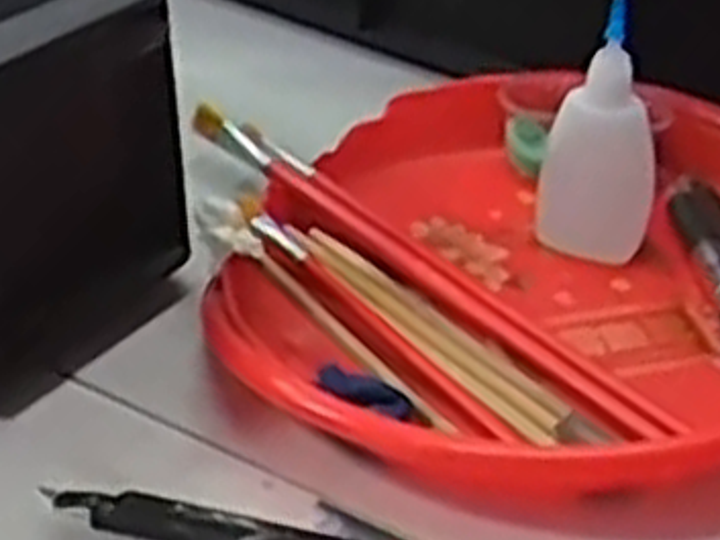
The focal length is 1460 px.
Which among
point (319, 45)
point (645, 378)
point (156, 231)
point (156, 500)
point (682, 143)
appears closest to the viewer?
point (156, 500)

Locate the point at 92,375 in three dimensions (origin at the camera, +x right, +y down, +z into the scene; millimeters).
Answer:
(-93, 37, 518)

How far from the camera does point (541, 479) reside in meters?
0.452

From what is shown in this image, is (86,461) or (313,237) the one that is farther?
(313,237)

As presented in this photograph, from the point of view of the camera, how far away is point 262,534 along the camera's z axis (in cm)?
43.7

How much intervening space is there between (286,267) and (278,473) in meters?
0.088

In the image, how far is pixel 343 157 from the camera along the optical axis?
1.981 ft

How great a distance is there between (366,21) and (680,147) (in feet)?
0.611

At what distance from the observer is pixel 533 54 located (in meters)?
0.677

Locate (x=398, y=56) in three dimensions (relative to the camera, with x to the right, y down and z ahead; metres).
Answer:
(0.019, -0.106, 0.724)

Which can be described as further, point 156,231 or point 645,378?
point 156,231

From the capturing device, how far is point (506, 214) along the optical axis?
59.4cm

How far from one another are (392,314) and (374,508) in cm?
8.6

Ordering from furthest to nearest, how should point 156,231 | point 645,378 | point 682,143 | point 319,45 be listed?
point 319,45 → point 682,143 → point 156,231 → point 645,378

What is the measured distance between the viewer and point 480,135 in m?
0.627

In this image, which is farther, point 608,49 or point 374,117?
point 374,117

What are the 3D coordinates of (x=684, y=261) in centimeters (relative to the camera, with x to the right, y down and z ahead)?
(12.6, -0.3, 56.2)

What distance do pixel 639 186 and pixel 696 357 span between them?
7.2 centimetres

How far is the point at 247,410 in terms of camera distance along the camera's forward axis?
0.492 meters

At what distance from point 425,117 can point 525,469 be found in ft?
0.717

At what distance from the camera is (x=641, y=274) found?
55.4 centimetres

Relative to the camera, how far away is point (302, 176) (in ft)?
1.931

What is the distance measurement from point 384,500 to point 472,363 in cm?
6.8
